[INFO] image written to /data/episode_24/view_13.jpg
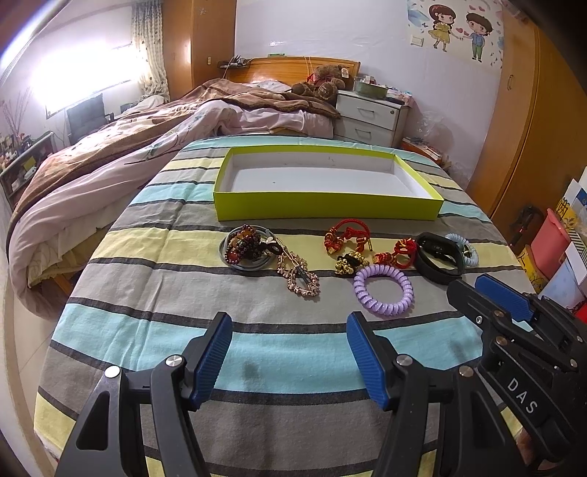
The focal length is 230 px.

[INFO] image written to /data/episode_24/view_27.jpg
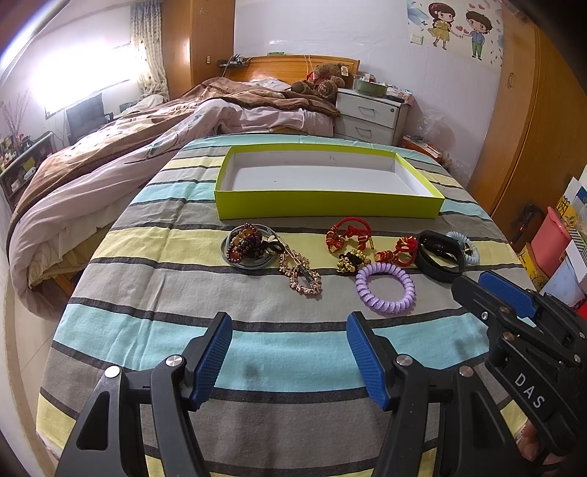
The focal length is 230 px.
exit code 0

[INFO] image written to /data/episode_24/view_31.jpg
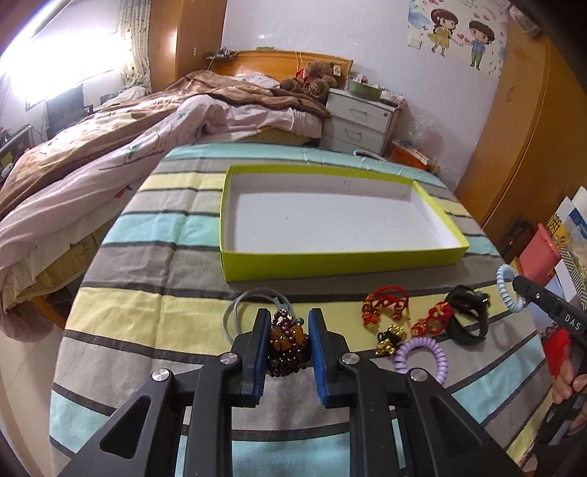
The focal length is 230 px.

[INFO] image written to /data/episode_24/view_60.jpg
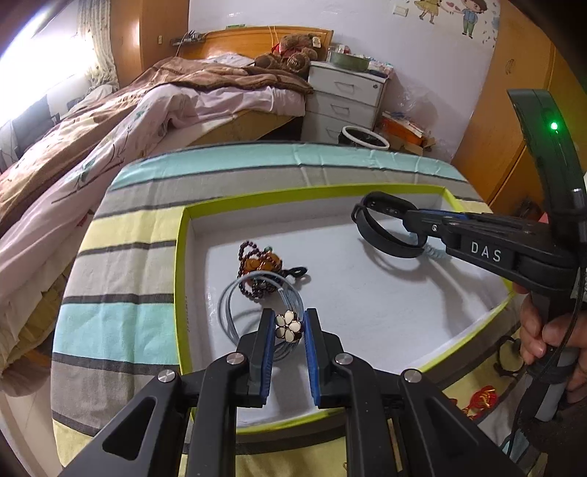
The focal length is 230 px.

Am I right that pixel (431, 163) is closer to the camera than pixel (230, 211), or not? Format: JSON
{"answer": false}
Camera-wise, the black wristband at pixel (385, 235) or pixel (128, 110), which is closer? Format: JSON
{"answer": "black wristband at pixel (385, 235)"}
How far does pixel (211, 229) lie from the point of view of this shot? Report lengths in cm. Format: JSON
{"answer_cm": 17.2}
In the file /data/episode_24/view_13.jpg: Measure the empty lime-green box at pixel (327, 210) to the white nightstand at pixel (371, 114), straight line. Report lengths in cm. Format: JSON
{"answer_cm": 120.8}
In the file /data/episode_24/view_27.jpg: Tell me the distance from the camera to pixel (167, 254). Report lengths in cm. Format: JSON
{"answer_cm": 19.0}
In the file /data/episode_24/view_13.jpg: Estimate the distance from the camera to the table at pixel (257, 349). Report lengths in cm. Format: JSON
{"answer_cm": 14.0}
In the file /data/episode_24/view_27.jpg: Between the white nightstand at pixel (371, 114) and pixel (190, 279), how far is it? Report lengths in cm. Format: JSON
{"answer_cm": 133.8}
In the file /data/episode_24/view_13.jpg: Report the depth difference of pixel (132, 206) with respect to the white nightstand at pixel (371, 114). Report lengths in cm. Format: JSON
{"answer_cm": -81.2}
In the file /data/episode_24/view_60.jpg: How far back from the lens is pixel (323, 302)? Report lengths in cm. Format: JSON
{"answer_cm": 15.1}
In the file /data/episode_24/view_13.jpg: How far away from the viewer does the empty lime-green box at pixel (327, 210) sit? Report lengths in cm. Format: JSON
{"answer_cm": 23.2}
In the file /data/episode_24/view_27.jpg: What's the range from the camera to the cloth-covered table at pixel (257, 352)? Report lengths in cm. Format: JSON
{"answer_cm": 13.7}
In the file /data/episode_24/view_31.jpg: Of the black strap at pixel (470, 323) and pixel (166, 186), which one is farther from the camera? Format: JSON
{"answer": "pixel (166, 186)"}
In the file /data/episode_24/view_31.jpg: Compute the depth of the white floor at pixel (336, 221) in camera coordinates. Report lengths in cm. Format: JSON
{"answer_cm": 24.9}
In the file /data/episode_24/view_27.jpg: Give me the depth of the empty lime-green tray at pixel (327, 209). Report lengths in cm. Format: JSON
{"answer_cm": 23.2}
